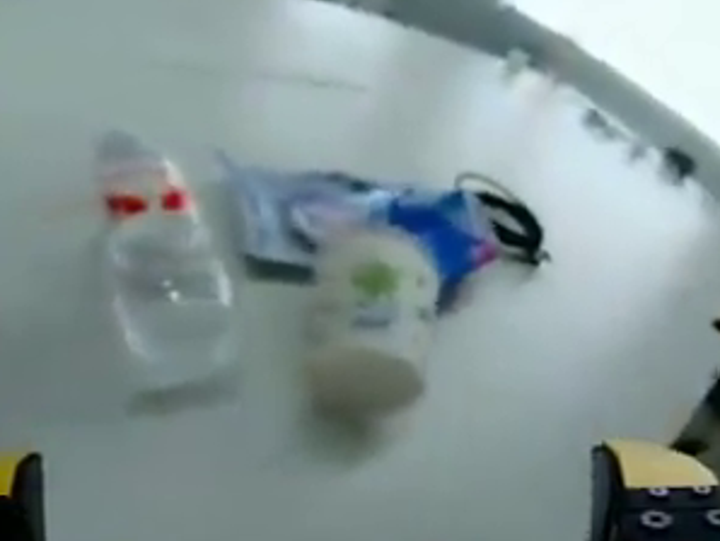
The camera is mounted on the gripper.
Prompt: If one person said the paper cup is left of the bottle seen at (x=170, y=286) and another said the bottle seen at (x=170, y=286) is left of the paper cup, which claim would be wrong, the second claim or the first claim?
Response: the first claim

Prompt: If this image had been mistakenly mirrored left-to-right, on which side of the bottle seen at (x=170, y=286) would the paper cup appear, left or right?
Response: left

